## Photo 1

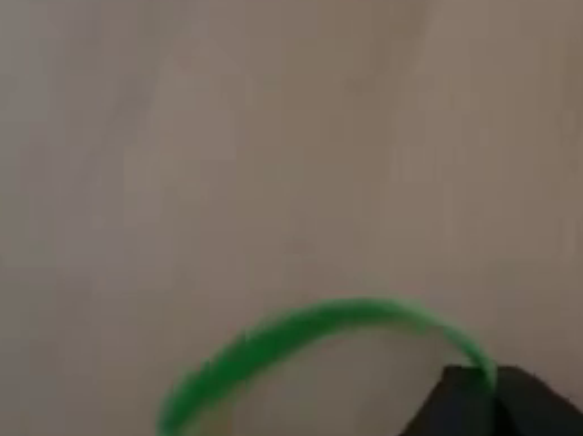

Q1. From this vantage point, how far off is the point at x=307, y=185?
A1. Roughly 12.2 cm from the viewpoint.

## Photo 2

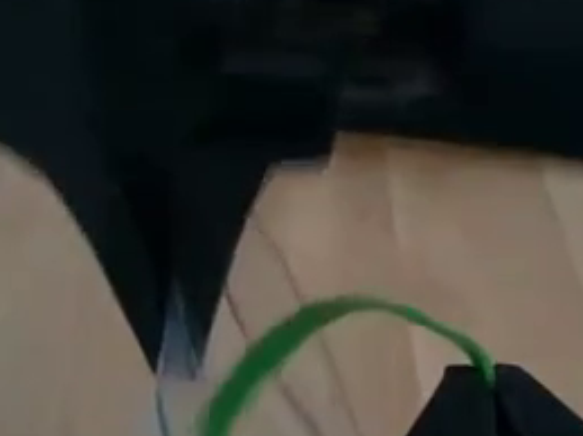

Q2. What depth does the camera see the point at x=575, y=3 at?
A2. 12.3 cm, roughly.

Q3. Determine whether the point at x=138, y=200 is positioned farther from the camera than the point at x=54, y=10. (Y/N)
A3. Y

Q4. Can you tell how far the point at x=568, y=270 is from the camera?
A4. Maybe 48.1 cm.

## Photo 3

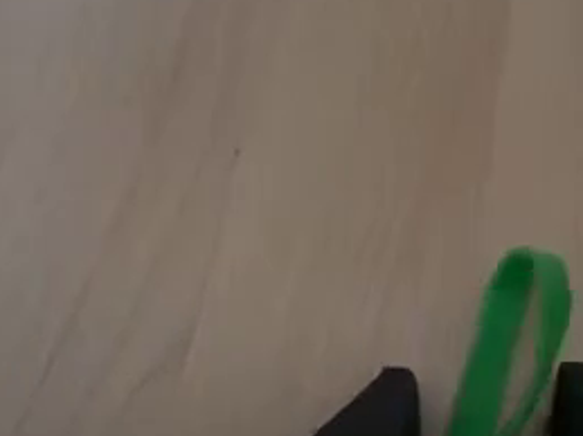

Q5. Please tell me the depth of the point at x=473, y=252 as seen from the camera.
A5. Close to 11.0 cm.

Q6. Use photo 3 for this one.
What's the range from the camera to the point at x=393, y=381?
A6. Roughly 9.5 cm.

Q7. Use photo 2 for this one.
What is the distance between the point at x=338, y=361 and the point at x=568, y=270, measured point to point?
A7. My estimate is 18.7 cm.

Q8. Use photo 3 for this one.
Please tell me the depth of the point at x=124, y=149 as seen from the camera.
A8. It's about 12.4 cm away.

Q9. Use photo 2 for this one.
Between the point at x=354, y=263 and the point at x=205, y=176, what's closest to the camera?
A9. That would be the point at x=205, y=176.

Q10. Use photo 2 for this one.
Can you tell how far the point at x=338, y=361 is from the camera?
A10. Approximately 40.5 cm.

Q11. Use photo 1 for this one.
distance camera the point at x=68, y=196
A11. 13.2 cm, roughly.

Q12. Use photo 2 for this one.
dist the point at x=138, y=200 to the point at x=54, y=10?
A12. They're about 8.1 cm apart.

